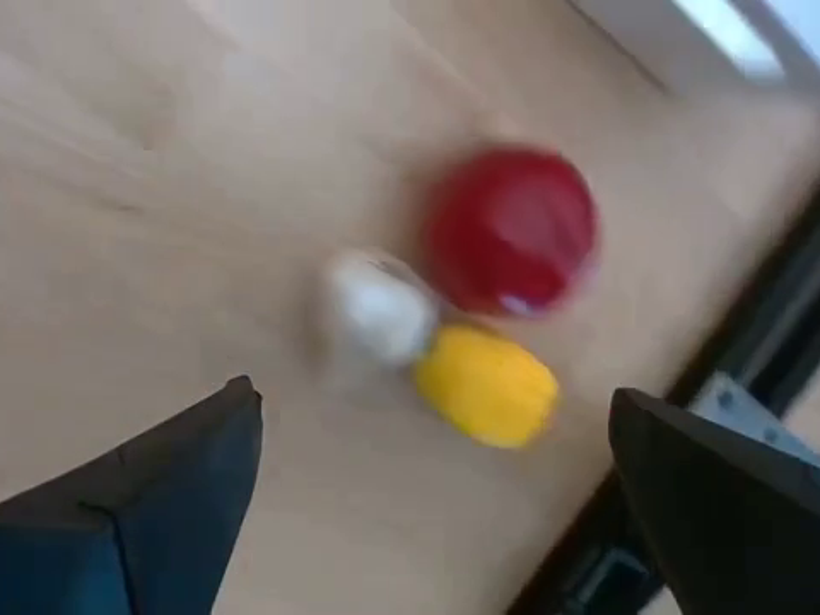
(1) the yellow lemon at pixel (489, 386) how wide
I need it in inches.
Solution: Around 1.6 inches
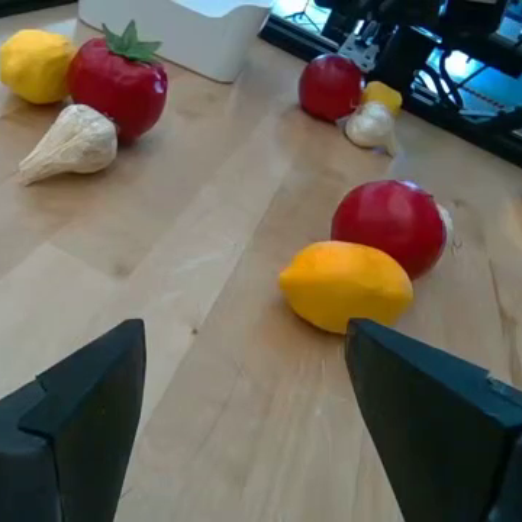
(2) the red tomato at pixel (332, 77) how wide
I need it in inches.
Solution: Around 2.6 inches
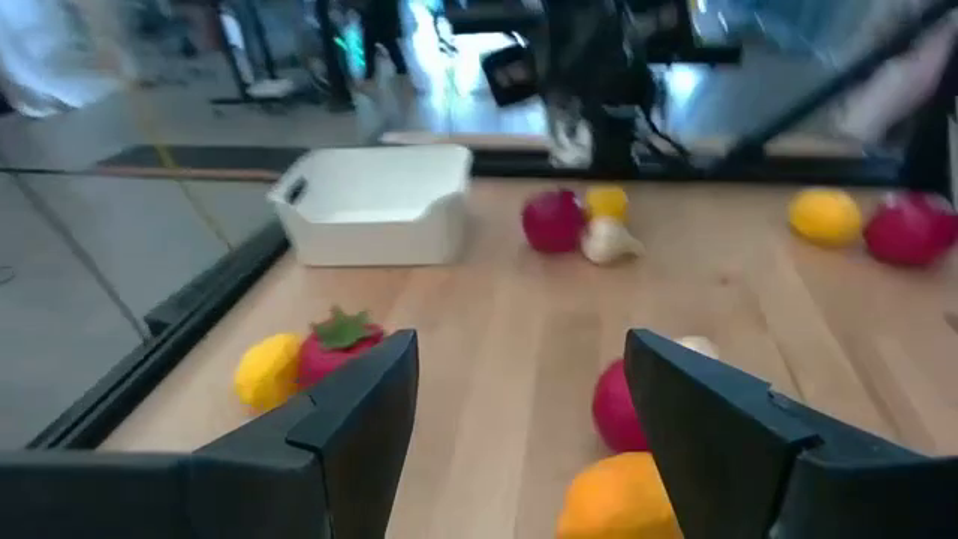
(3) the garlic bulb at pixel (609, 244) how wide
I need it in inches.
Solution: Around 1.9 inches
